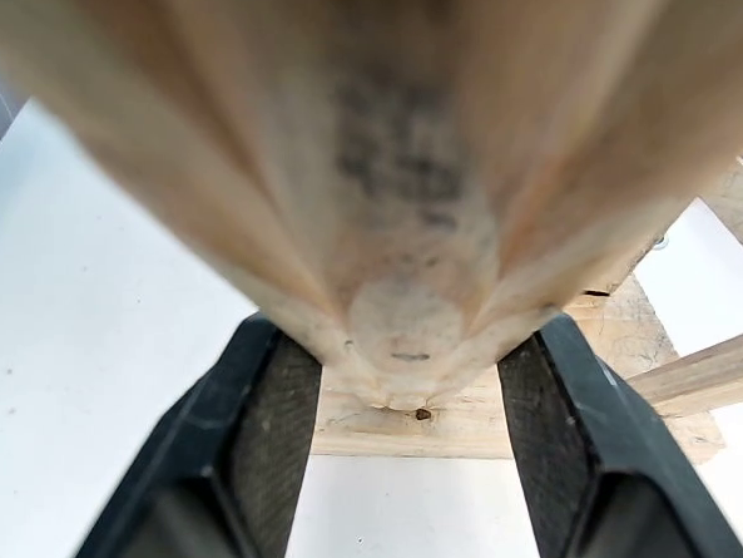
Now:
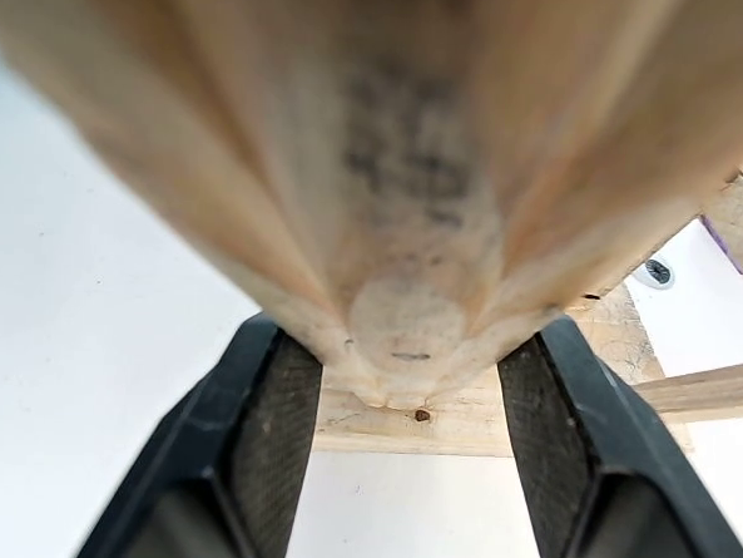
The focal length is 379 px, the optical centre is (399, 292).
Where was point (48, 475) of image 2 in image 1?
[123, 453]
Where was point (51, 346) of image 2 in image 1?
[112, 350]
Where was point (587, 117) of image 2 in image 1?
moved
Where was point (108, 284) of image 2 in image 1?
[152, 294]
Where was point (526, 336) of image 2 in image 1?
on the gripper
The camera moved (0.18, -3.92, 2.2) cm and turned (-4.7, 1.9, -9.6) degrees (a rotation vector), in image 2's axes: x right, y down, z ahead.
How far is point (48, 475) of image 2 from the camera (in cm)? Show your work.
Same point in image 1: (123, 453)
Lens distortion: small
Without the rotation = (123, 453) rotated by (4.7, -1.9, 9.6) degrees = (90, 373)
Shift in y = 373 - 475 = -102 px
Pixels from centre = 373 - 292 = 81 px
Depth = (focal length * move down - pixels from centre * move ahead) / shift = (379 * (-3.92) - 81 * 2.2) / (-102) = (-1485.68 - 178.2) / (-102) = -1663.88 / (-102) = 16.3 cm
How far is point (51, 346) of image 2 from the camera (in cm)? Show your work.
Same point in image 1: (112, 350)
Lens distortion: small
Without the rotation = (112, 350) rotated by (4.7, -1.9, 9.6) degrees = (90, 269)
Shift in y = 269 - 346 = -77 px
Pixels from centre = 269 - 292 = -23 px
Depth = (focal length * move down - pixels from centre * move ahead) / shift = (379 * (-3.92) - (-23) * 2.2) / (-77) = (-1485.68 - (-50.6)) / (-77) = -1435.08 / (-77) = 18.6 cm
